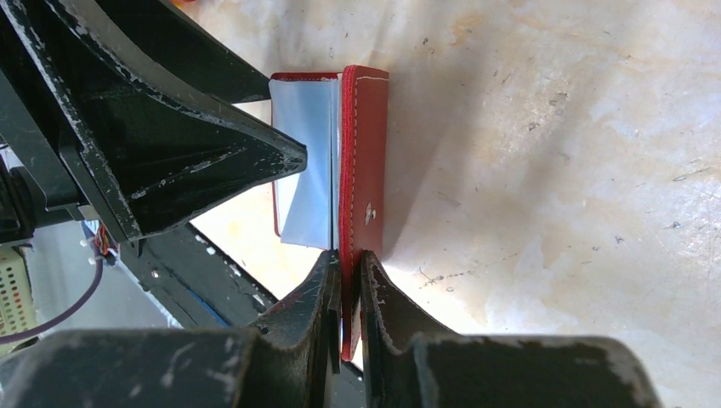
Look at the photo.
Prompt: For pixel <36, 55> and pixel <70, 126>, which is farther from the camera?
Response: pixel <70, 126>

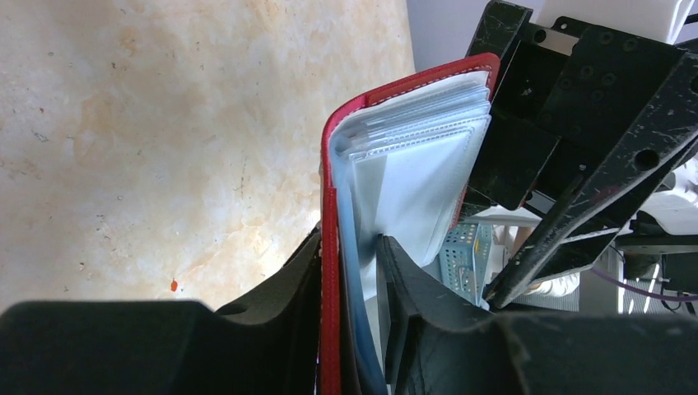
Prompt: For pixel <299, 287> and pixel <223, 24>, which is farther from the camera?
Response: pixel <223, 24>

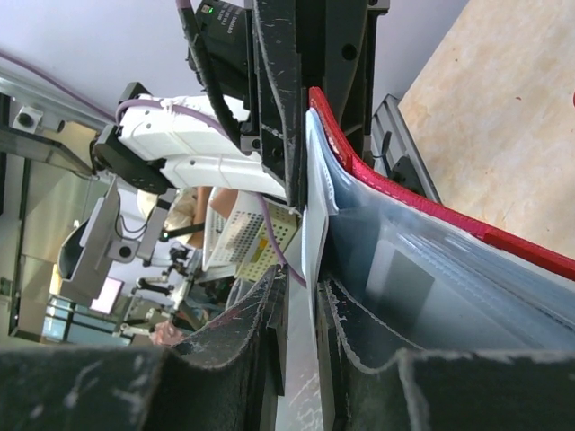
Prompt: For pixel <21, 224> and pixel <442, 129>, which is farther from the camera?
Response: pixel <21, 224>

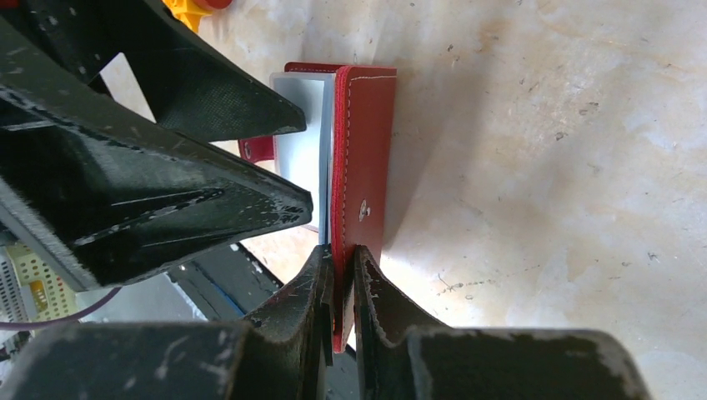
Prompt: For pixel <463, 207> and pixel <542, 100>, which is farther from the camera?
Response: pixel <463, 207>

